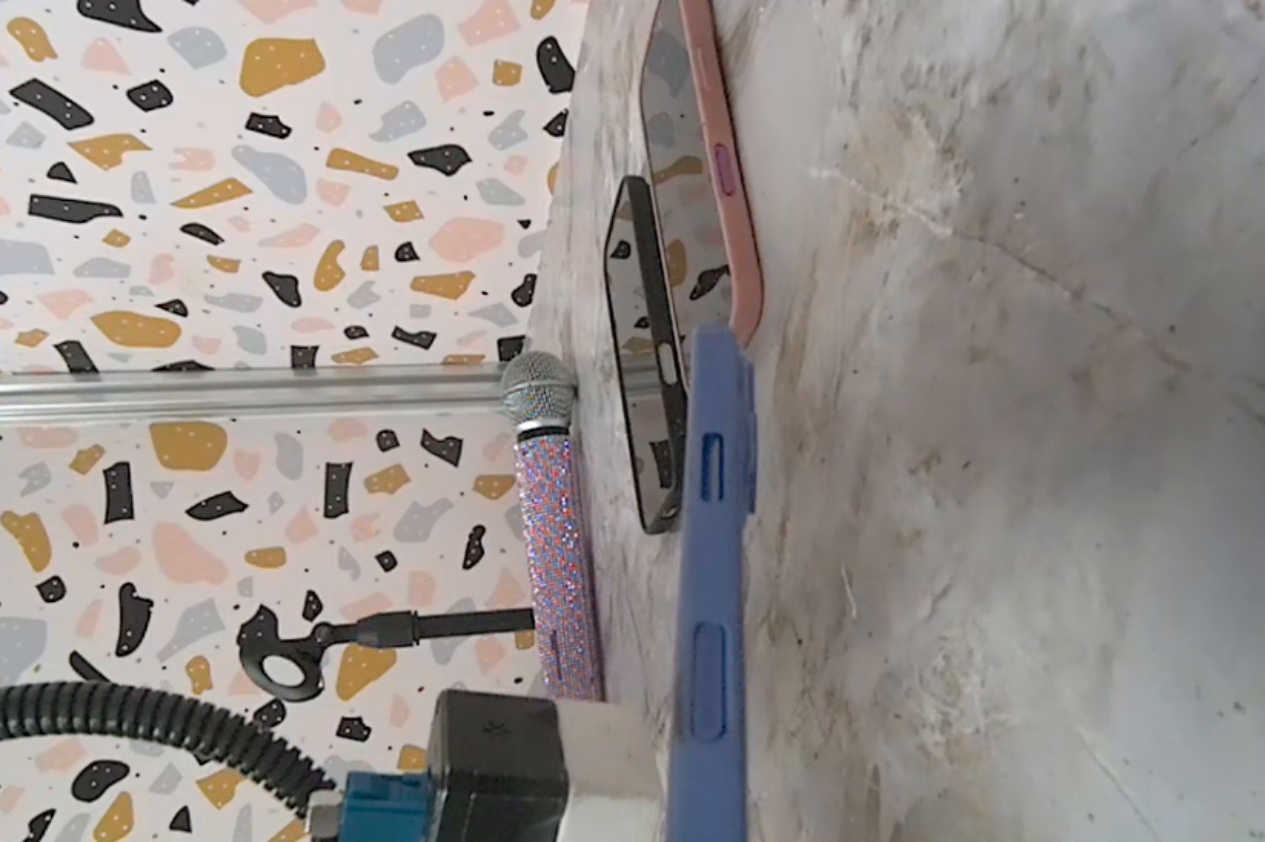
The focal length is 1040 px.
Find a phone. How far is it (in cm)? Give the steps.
Pixel: (644, 346)
Opposite edges: (625, 177), (669, 528)
Size in pixels = √((669 - 625)² + (528 - 177)²) = 354 px
Physical size ≈ 15.4 cm
Distance = focal length · physical size / size in pixels = 1040 · 15.4 / 354 = 45.2 cm
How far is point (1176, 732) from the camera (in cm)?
17.8
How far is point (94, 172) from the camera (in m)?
0.715
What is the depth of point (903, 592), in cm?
27.0
